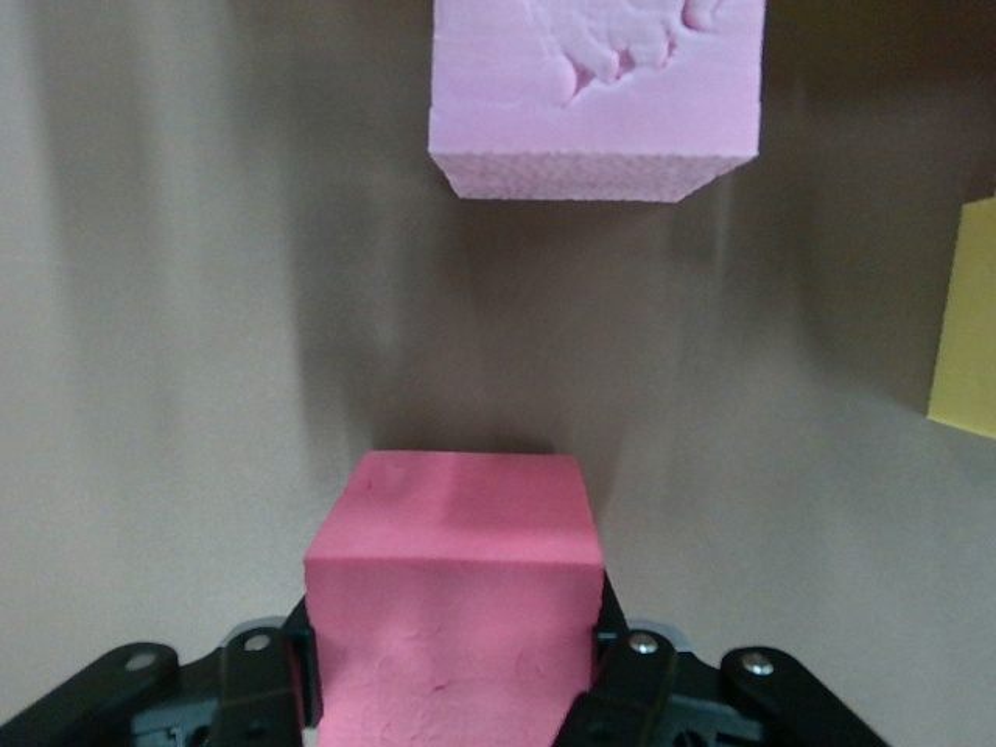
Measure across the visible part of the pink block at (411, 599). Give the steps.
True span ≈ 5.7 cm
Edges: (307, 599), (599, 599)
Span in pixels = 599 - 307 = 292 px
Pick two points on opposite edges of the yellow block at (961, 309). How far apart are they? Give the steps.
True span ≈ 5.9 cm
Edges: (961, 212), (961, 428)
Span in pixels = 428 - 212 = 216 px
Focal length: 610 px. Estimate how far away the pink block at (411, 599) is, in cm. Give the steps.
Distance from the camera = focal length × true span / span in pixels = 610 × 5.7 / 292 = 11.9 cm
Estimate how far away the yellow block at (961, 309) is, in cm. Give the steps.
Distance from the camera = focal length × true span / span in pixels = 610 × 5.9 / 216 = 16.7 cm
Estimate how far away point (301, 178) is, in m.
0.166
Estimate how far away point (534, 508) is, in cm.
13.6
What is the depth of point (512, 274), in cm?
16.9
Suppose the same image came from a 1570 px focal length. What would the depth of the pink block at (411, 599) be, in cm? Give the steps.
Distance from the camera = focal length × true span / span in pixels = 1570 × 5.7 / 292 = 30.6 cm
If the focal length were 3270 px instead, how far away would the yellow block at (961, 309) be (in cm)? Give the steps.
Distance from the camera = focal length × true span / span in pixels = 3270 × 5.9 / 216 = 89.3 cm
